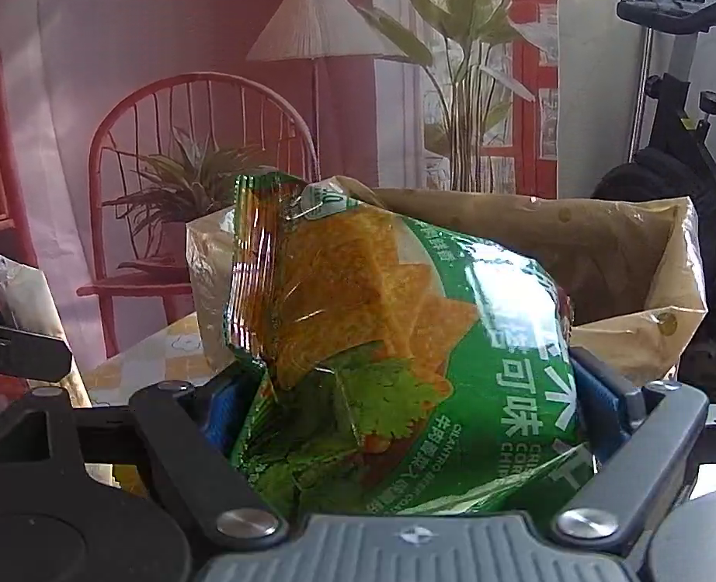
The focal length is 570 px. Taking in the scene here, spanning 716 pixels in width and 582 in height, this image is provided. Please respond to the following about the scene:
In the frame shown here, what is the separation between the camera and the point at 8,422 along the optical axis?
0.082 meters

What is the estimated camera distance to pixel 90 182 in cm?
90.2

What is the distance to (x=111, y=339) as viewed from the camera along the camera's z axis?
3.370 ft

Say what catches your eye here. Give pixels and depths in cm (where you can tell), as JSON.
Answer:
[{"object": "paper bag", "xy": [623, 263]}, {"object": "chip bag", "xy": [391, 325], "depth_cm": 11.5}]

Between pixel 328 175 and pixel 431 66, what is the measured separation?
0.270 meters

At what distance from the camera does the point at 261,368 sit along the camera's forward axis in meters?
0.120

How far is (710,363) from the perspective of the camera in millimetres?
859

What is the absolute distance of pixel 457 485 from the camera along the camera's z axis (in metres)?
0.107

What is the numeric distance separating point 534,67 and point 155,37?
702 mm

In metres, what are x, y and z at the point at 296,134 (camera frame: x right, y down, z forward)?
(-0.109, -0.266, 0.969)

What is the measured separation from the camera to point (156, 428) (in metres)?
0.084

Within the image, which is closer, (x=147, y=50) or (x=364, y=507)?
(x=364, y=507)

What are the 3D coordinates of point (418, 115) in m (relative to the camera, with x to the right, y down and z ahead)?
(0.106, -0.315, 1.005)

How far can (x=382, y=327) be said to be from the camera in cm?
11.5

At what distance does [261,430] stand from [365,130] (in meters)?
0.933

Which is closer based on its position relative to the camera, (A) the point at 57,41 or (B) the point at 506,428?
(B) the point at 506,428

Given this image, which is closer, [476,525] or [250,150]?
[476,525]

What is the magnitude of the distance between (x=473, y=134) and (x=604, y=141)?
54.0 cm
